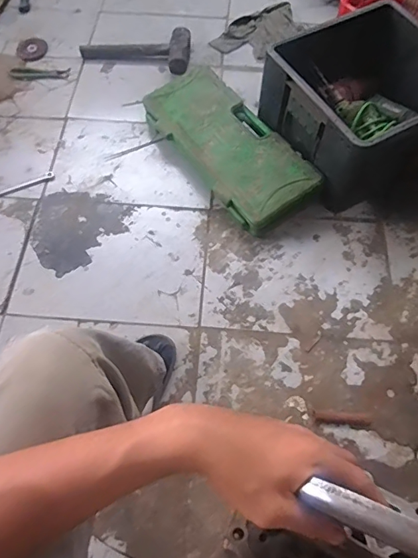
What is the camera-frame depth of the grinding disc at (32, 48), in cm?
137.1
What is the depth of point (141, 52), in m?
1.29
